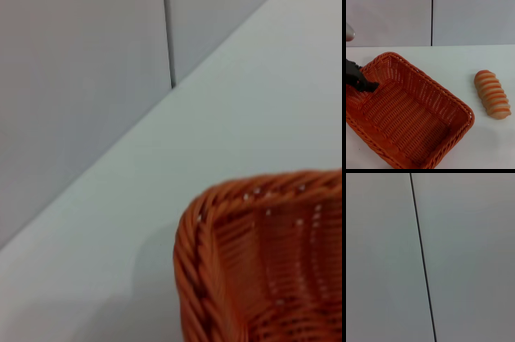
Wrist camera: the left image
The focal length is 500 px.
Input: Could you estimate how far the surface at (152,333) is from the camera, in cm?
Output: 29.4
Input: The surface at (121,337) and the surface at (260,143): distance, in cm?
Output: 17.0
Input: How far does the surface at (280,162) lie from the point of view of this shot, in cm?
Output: 36.0
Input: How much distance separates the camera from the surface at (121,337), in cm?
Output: 29.4
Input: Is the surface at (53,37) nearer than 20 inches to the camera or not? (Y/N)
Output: Y
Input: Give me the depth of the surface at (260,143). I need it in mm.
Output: 370
